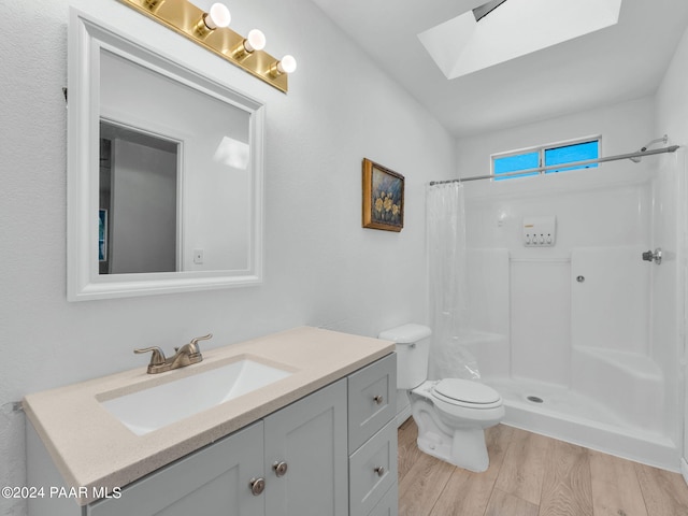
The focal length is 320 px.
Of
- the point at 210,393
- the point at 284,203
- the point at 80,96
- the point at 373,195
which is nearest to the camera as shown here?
the point at 80,96

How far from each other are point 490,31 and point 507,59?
0.22m

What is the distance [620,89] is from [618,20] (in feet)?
3.10

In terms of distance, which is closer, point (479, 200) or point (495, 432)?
point (495, 432)

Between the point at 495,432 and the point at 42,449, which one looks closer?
the point at 42,449

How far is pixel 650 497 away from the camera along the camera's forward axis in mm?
1657

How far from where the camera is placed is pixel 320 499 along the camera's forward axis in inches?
35.6

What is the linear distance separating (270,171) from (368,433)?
43.1 inches

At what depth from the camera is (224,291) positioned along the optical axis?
4.02 ft

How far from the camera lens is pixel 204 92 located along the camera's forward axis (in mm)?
1150

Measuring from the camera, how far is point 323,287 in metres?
1.68

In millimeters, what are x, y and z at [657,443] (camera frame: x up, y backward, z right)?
(-1092, -1902, 1846)

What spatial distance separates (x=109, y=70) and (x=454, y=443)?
2.36 m

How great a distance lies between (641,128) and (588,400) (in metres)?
2.20

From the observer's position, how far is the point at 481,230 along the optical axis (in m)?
3.21

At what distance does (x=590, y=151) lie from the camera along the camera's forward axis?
9.41ft

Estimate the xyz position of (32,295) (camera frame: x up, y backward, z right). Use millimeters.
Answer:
(-92, -802, -773)

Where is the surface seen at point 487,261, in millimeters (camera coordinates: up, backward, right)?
(-37, -3154, 1402)

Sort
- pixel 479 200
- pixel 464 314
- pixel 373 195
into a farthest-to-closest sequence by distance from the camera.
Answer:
pixel 479 200 → pixel 464 314 → pixel 373 195

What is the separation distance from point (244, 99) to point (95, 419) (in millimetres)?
1121

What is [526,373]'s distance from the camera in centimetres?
292

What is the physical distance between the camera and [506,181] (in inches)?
122

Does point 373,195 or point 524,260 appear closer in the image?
point 373,195
